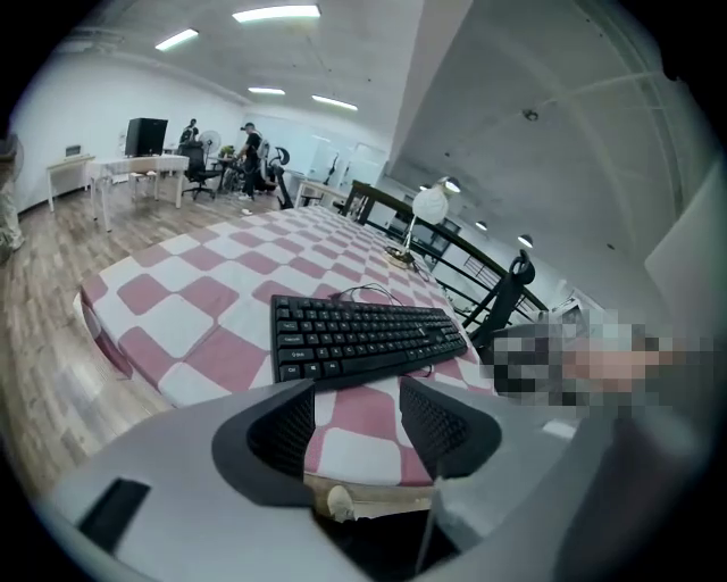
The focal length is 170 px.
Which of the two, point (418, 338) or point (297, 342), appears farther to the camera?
point (418, 338)

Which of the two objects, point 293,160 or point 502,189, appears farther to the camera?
point 293,160

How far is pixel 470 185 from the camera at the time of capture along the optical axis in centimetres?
438.0

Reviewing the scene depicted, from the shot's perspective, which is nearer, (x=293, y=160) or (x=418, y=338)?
(x=418, y=338)

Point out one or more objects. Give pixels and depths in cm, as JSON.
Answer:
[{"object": "keyboard", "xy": [361, 338], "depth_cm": 26.6}]

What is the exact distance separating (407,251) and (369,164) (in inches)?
217.64

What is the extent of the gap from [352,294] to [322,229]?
1.490 ft

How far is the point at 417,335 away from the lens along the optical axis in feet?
1.113

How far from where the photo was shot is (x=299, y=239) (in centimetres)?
52.7

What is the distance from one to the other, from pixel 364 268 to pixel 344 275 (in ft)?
0.364

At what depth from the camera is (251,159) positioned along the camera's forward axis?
263.8 cm

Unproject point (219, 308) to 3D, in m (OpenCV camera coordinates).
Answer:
(-0.220, 0.025, 0.218)

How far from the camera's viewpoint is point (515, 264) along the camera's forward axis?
0.842 meters

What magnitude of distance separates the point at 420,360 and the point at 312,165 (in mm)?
6246

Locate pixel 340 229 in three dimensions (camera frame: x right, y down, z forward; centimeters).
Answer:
(-11.9, -32.2, 83.5)

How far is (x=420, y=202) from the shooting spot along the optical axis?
592 mm

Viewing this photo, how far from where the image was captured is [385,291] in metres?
0.490

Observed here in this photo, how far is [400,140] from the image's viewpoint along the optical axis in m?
2.582
